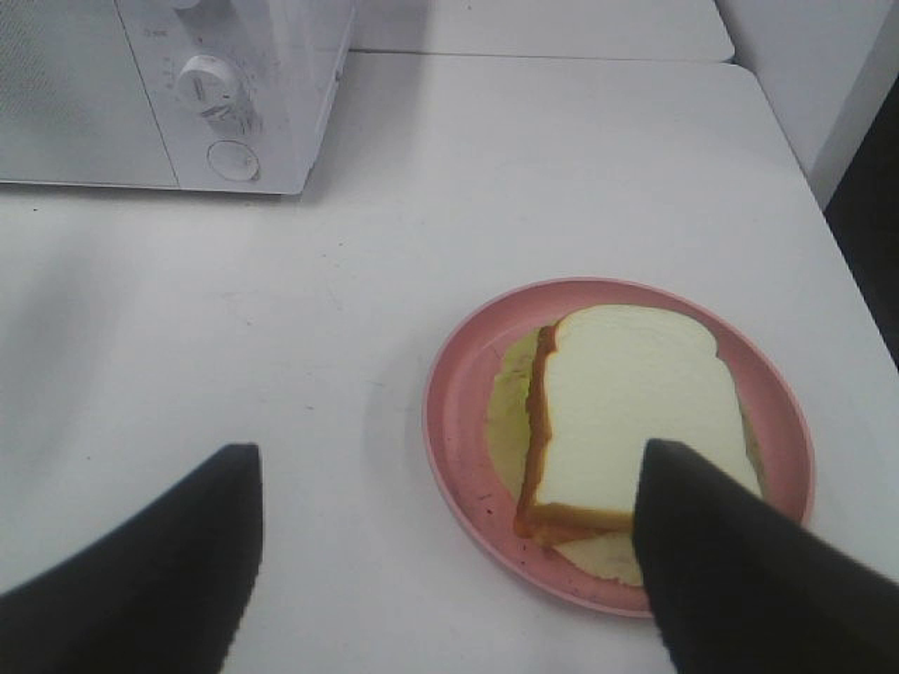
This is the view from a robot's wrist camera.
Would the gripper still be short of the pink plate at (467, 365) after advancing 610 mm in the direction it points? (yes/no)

no

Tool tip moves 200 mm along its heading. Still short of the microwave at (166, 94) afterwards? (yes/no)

yes

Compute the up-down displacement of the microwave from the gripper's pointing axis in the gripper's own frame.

In the tool frame, the up-or-down offset from the tool line to the microwave is 38 mm up.

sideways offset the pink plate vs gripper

The lateral offset of the pink plate from the gripper fingertips is 16 mm to the right.

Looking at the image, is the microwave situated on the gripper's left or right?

To reach the microwave, the hand has to go left.

